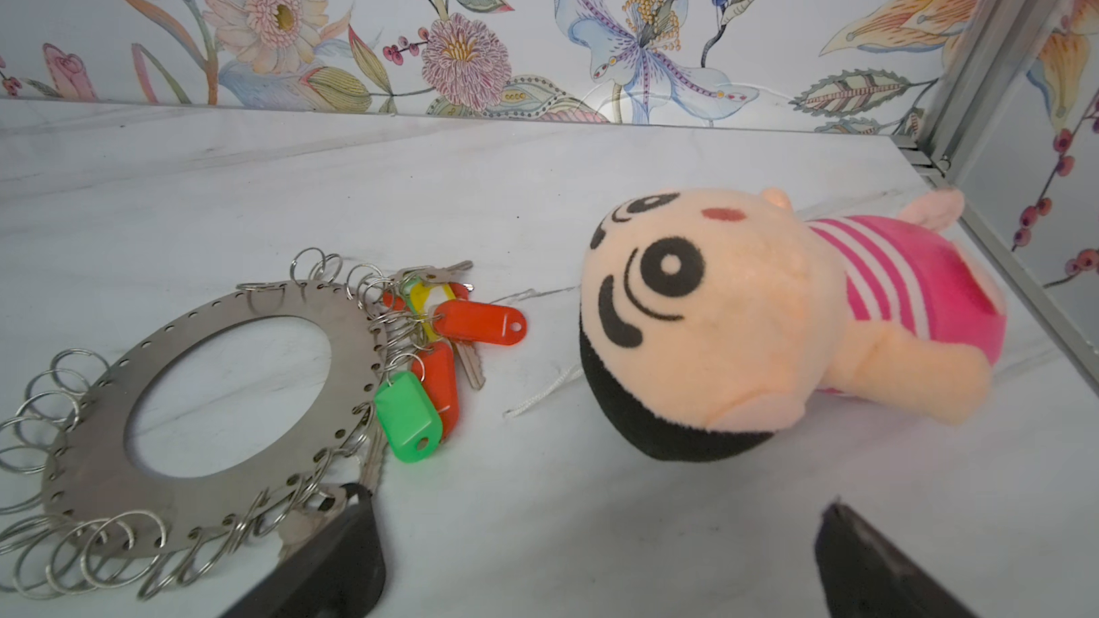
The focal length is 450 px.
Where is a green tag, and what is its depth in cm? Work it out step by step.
Pixel: (405, 411)
Endpoints: (382, 428), (433, 405)
Apparent size = √((433 − 382)² + (428 − 405)²) = 56 px
Real size ≈ 2.4 cm
Depth = focal length × real size ÷ apparent size = 450 × 2.4 ÷ 56 = 19.3 cm
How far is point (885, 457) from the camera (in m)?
0.196
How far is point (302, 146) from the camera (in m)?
0.400
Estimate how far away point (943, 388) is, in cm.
15.3
